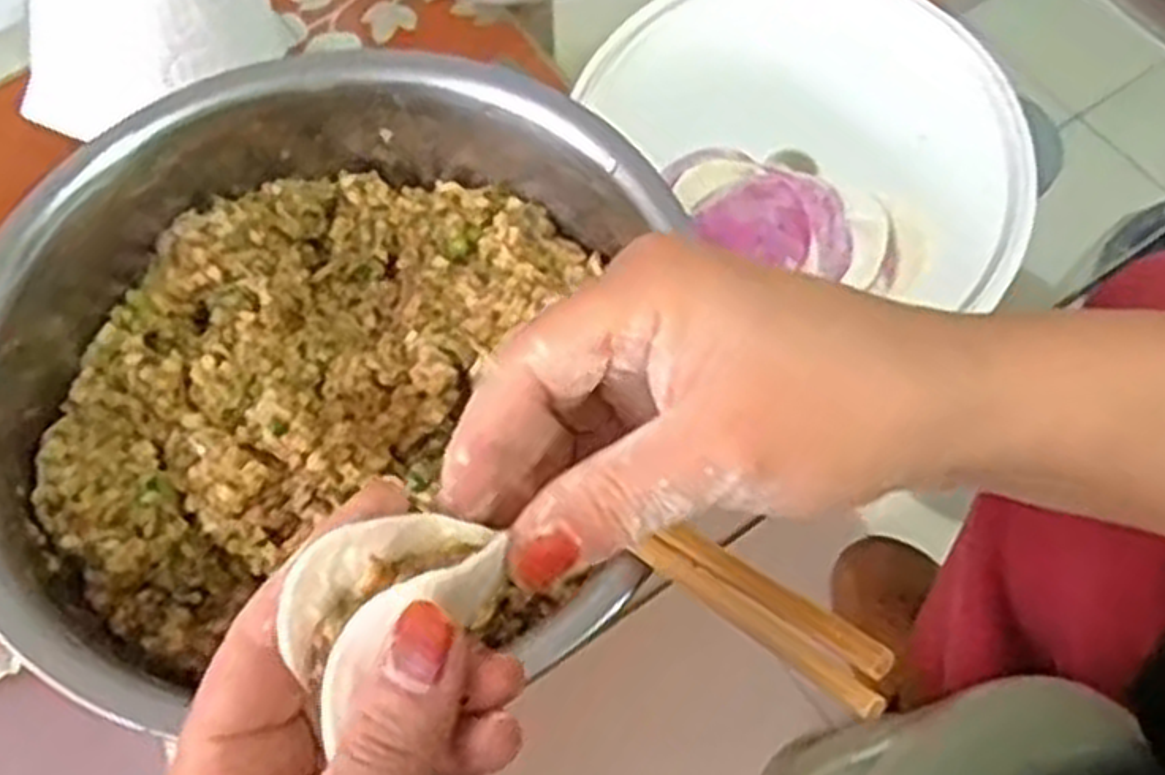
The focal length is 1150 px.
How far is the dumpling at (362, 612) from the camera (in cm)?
25.8
